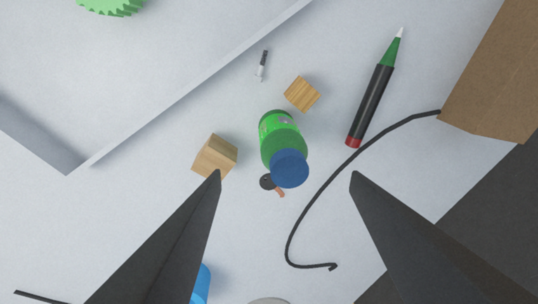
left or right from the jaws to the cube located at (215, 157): Left.
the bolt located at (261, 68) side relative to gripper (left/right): Left.
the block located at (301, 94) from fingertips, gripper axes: Right by 2.1 centimeters, up by 4.3 centimeters, forward by 8.9 centimeters.
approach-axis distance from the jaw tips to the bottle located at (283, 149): 3.1 centimeters.
